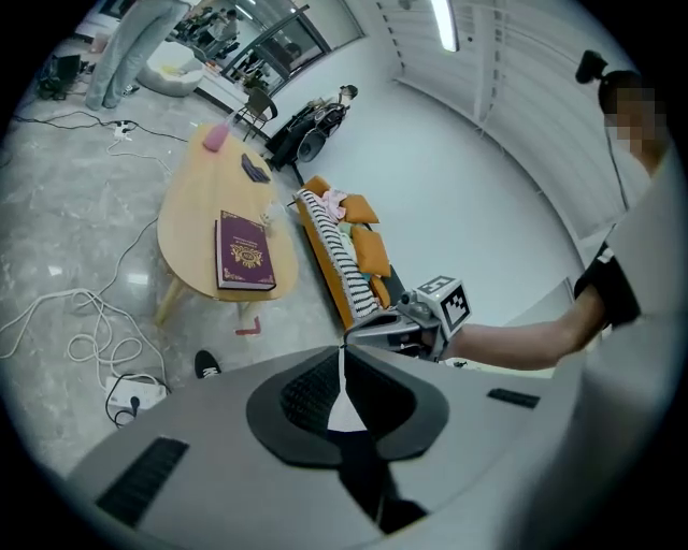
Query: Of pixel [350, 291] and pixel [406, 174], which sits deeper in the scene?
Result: Pixel [406, 174].
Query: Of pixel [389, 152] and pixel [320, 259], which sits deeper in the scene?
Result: Pixel [389, 152].
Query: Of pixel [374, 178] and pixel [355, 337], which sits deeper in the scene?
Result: Pixel [374, 178].
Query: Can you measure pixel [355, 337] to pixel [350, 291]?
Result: 3.5 feet.
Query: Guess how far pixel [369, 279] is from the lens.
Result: 5.2 feet.
